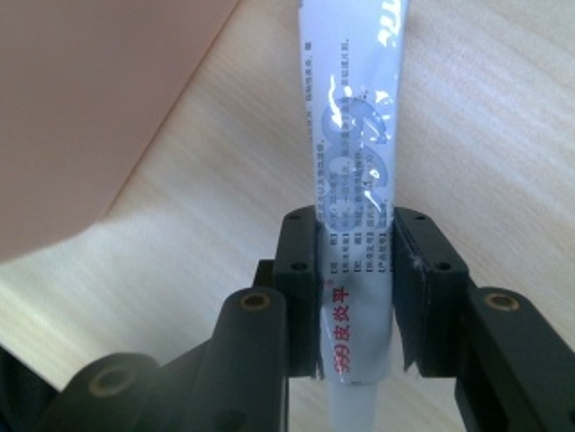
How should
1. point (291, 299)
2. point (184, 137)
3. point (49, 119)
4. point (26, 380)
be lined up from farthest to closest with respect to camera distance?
1. point (26, 380)
2. point (184, 137)
3. point (49, 119)
4. point (291, 299)

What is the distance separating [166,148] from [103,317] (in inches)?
3.23

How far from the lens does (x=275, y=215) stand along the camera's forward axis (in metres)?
0.151

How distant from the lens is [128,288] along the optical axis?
17.2 cm

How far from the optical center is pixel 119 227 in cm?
16.6

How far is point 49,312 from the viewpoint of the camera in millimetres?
184

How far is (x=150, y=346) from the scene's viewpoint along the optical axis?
0.176 metres

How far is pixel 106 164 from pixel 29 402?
0.651 ft

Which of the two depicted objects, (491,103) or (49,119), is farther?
(491,103)

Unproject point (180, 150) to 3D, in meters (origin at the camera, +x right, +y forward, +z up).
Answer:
(-0.040, 0.153, 0.025)

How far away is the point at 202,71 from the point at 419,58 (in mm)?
77

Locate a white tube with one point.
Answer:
(353, 170)

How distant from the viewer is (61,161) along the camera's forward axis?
112 millimetres

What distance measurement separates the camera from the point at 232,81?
0.144m

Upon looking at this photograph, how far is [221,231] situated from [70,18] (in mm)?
88

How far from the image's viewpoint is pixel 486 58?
0.124 m

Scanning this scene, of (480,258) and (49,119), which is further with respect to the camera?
(480,258)

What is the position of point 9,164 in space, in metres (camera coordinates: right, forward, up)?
(-0.065, 0.096, 0.012)
